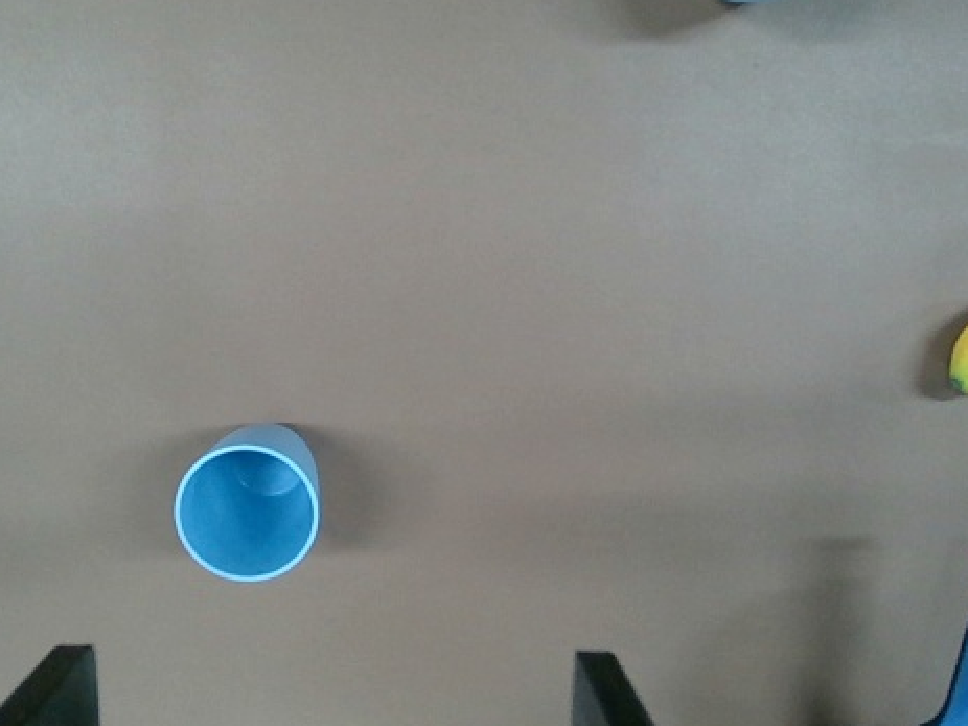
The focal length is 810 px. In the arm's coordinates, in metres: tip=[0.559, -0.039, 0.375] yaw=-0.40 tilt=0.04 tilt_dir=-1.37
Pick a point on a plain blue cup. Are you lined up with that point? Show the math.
Plain blue cup: pixel (247, 505)
Going straight down, the gripper lands at: (362, 382)
Gap right in the image ≈ -0.075 m
Gap up in the image ≈ -0.075 m
Image right, in the arm's axes = (cos(yaw), sin(yaw)) = (cos(-0.40), sin(-0.40)) = (0.921, -0.389)
Image up, in the arm's axes = (-sin(yaw), cos(yaw)) = (0.389, 0.921)
Move = gap right · image right + gap up · image up = -0.075 · (0.921, -0.389) + (-0.075) · (0.389, 0.921) = (-0.098, -0.040) m
Goal = tip + move = (0.559, -0.039) + (-0.098, -0.040) = (0.461, -0.079) m
Length of the move = √((-0.098)² + (-0.040)²) = 0.106 m
Lined up (within 0.02 m)? 0.106 ≥ 0.02, so no
